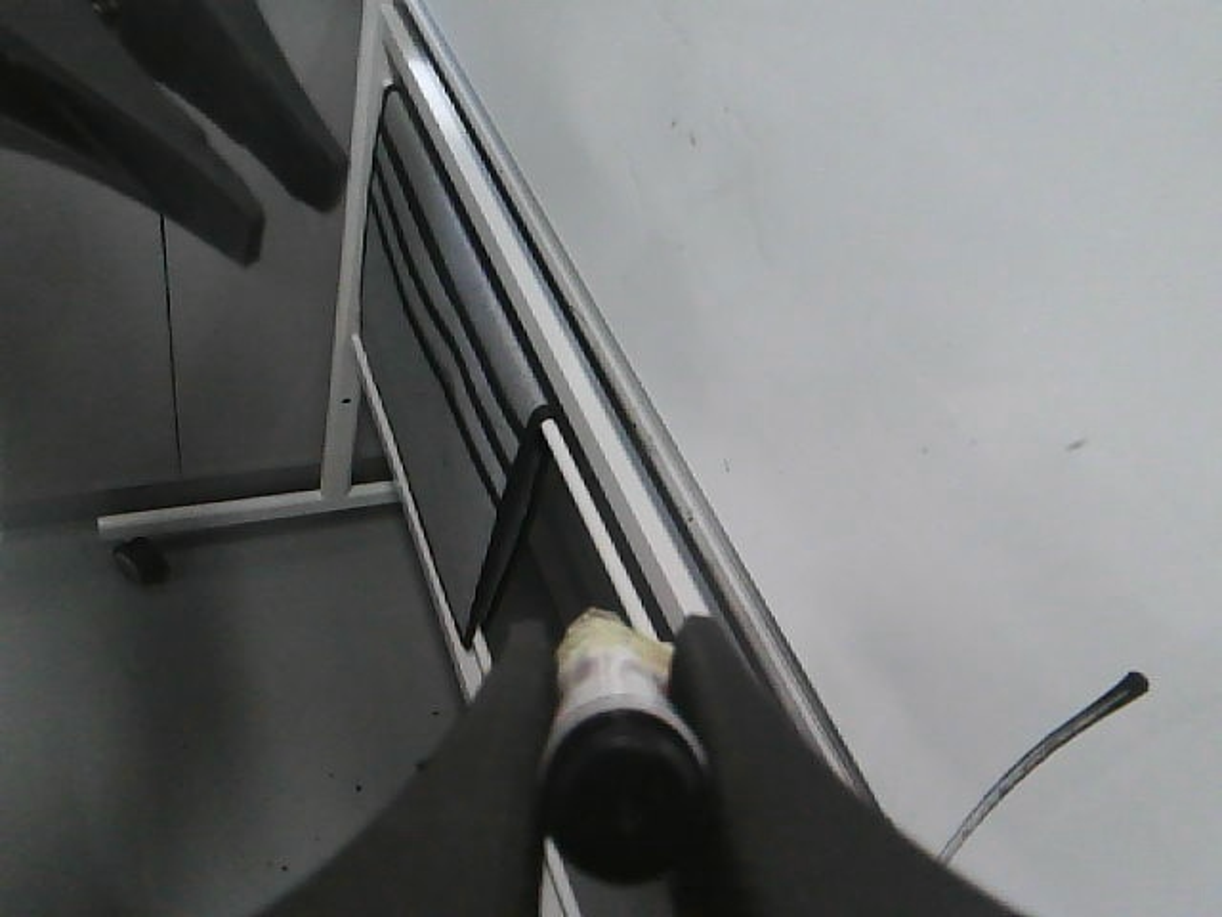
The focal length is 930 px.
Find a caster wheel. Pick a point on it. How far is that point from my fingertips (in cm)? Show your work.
Where the fingertips would meet: at (624, 692), depth ≈ 11.7 cm
Caster wheel: at (138, 558), depth ≈ 120.8 cm
Forward = object depth - fingertip depth = 120.8 - 11.7 = 109.1 cm
Right of the fingertips ≈ -61.6 cm
Down from the fingertips ≈ 12.2 cm
Straight-line distance = √(forward² + right² + down²) = √(109.1² + (-61.6)² + 12.2²) = 125.9 cm
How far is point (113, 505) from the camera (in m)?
1.20
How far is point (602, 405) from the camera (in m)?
0.52
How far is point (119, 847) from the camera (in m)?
0.99
